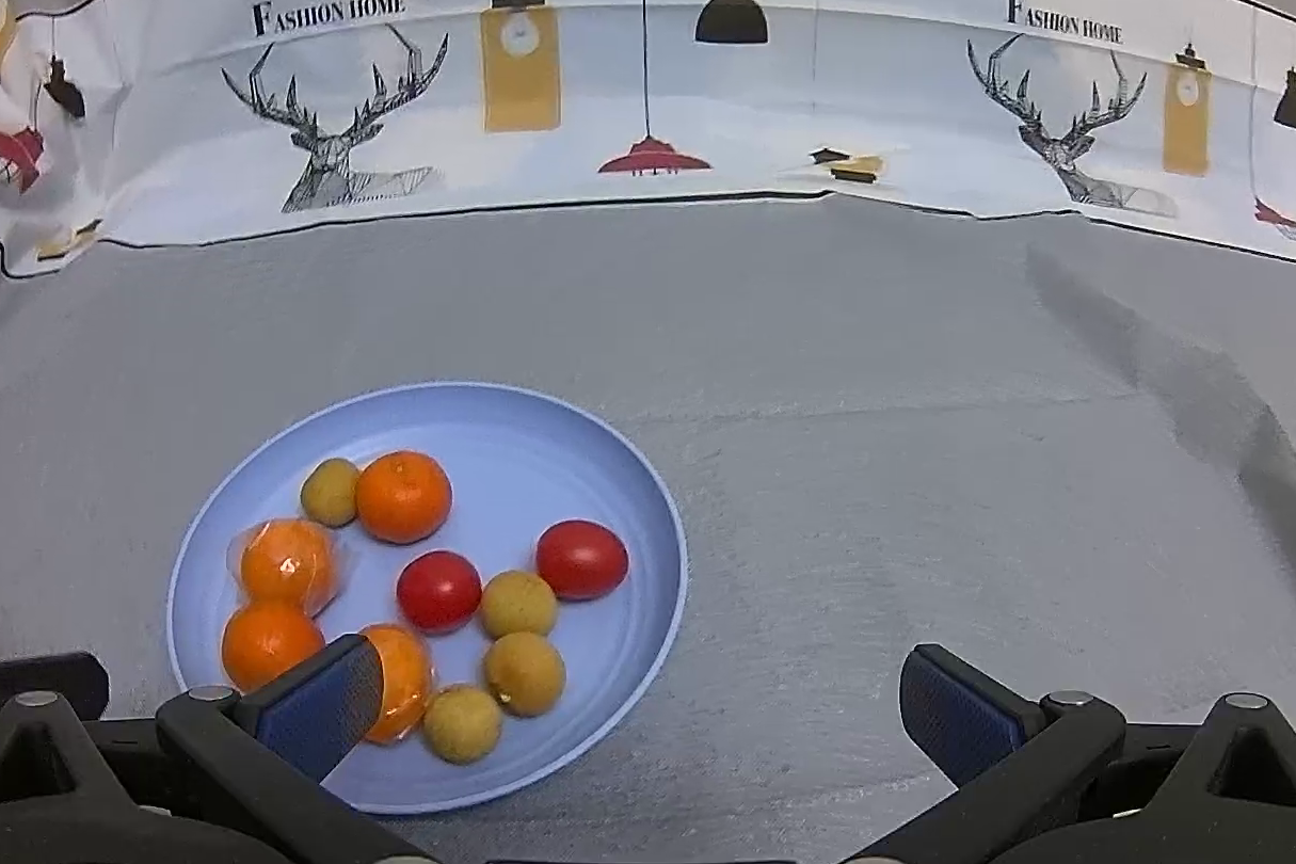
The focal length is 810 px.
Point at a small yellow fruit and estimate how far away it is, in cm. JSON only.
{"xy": [516, 598], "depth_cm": 28.1}
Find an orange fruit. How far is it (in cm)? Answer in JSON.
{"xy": [403, 497], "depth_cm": 31.1}
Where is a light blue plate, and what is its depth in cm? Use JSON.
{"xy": [528, 459], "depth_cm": 35.2}
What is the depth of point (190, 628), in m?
0.27
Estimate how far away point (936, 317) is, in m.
0.44
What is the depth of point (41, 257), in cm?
50.4
